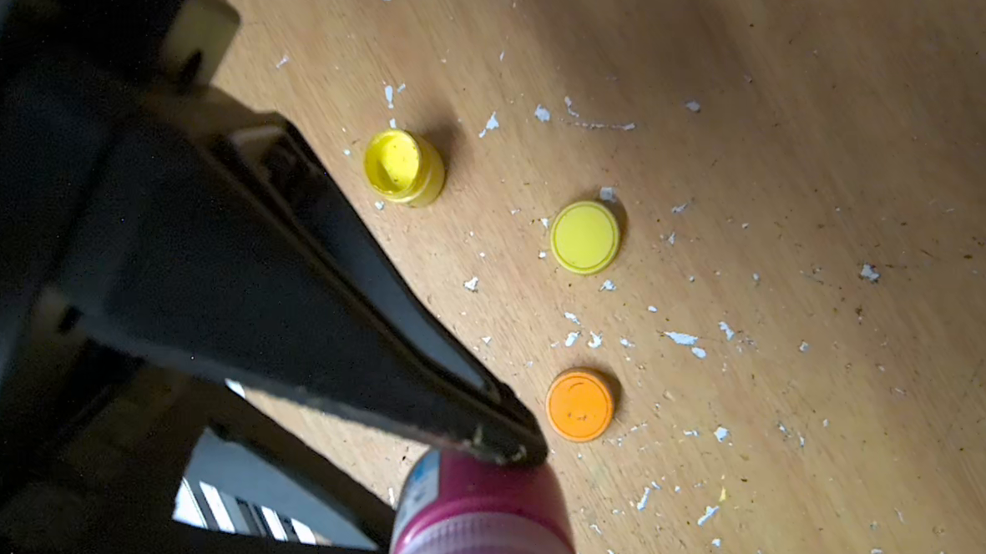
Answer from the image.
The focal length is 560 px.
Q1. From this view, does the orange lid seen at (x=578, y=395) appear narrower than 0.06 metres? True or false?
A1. true

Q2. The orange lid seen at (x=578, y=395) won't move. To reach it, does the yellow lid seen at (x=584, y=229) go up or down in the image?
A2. down

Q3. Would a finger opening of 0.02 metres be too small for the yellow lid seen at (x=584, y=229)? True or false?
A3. true

